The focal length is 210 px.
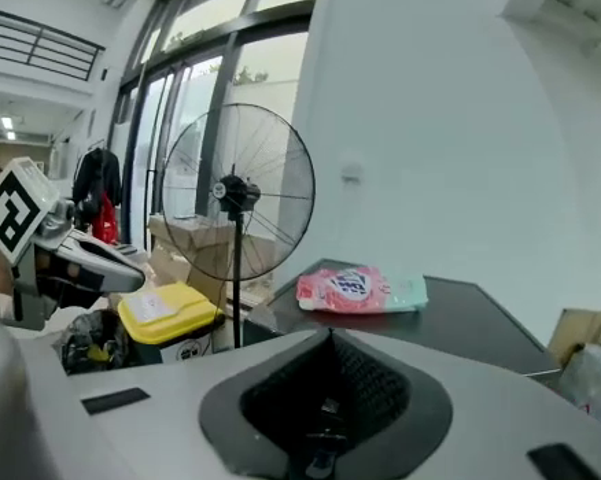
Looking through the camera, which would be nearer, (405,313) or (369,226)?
(405,313)

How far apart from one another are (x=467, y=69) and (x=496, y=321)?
1.188 meters

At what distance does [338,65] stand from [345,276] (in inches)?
44.92

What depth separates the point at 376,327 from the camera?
13.94 inches

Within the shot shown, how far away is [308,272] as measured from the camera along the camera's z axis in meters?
0.630

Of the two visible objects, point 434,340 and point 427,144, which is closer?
point 434,340

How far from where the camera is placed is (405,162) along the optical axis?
2.839 feet

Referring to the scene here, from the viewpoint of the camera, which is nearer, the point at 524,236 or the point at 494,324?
the point at 494,324

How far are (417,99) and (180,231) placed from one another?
150.7cm

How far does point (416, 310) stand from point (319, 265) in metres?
0.367

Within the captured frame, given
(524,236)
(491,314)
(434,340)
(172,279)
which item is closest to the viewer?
(434,340)

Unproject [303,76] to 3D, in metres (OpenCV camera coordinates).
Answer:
(-0.008, -0.917, 0.982)

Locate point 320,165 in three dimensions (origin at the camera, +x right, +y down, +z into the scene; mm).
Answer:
(97, -387, 1030)

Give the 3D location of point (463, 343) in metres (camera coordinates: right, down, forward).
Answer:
(0.284, 0.192, 0.283)

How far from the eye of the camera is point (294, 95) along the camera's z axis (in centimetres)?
134.7

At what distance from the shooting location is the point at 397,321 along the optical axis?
37.2 centimetres

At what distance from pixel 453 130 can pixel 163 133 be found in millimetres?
2562

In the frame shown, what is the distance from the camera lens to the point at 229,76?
5.077 feet

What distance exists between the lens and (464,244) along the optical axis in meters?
0.800

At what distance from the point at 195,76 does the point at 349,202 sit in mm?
2155

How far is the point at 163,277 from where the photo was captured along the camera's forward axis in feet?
4.217

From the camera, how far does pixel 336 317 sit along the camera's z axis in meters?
0.385

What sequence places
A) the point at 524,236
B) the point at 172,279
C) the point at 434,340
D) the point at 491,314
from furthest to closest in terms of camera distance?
1. the point at 172,279
2. the point at 524,236
3. the point at 491,314
4. the point at 434,340
